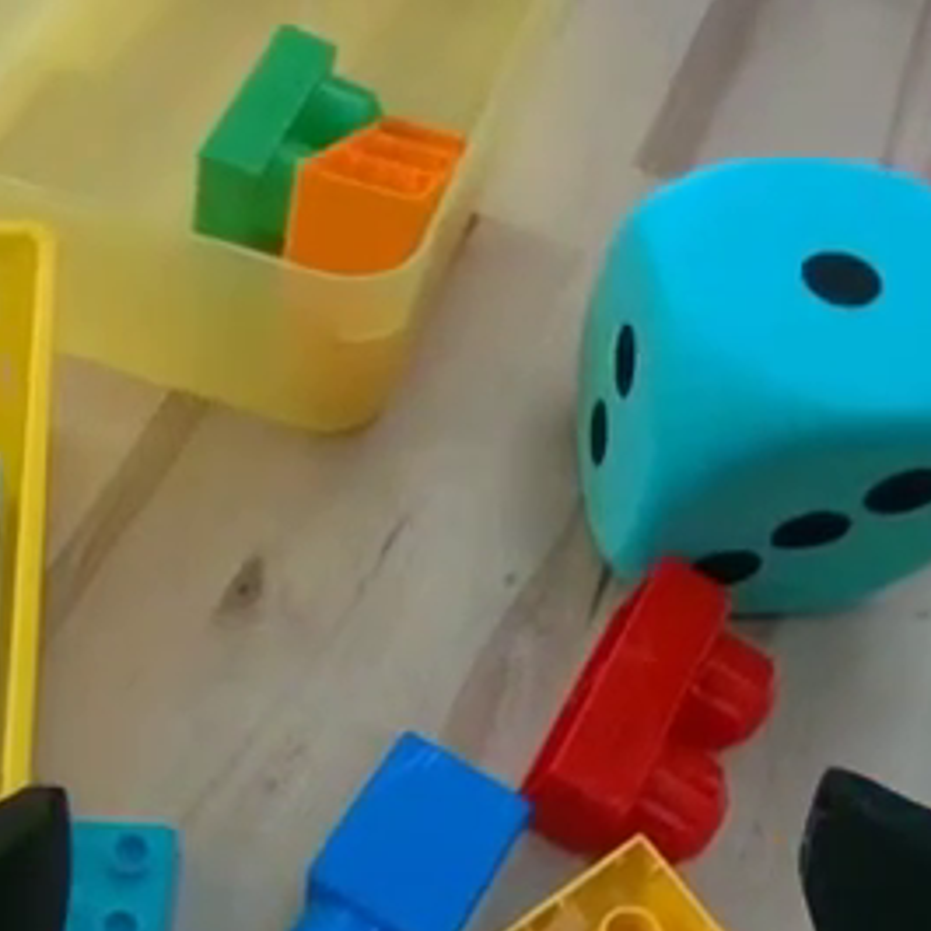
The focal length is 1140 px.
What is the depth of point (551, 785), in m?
0.239
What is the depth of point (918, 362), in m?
0.228
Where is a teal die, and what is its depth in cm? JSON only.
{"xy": [803, 334], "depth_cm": 23.2}
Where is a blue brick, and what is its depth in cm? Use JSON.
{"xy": [127, 852], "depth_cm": 23.8}
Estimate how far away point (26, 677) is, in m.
0.213
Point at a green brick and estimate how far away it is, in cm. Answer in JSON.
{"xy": [299, 110], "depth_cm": 33.1}
